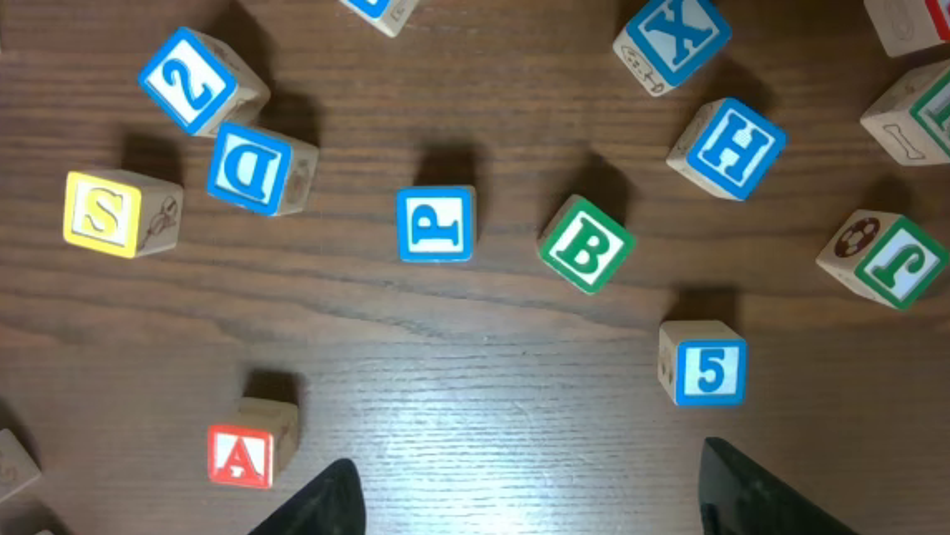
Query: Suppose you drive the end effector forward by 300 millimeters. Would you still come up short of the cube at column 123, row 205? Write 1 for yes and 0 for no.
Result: 0
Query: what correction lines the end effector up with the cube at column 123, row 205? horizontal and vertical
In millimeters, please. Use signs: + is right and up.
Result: -160, 15
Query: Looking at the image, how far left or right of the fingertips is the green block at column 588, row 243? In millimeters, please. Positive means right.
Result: 29
